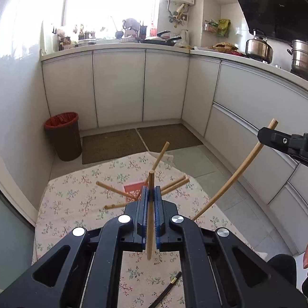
Verify: point (x=211, y=76) has smaller depth from the camera than the tabletop at pixel (x=76, y=201). no
Now determine: point (x=89, y=118) or point (x=200, y=231), which is farther from the camera? Tell me briefly. Point (x=89, y=118) sits farther back.
Could you estimate how much farther point (x=66, y=114) is from the camera than point (x=241, y=77)? Tell me briefly. That's about 27.5 centimetres.
How far into the scene is point (x=50, y=99), counting from the camera? Tell me briefly. That's 86.4 centimetres.
Say the depth of point (x=232, y=81). Tell me briefly. It's 73.9 centimetres away.
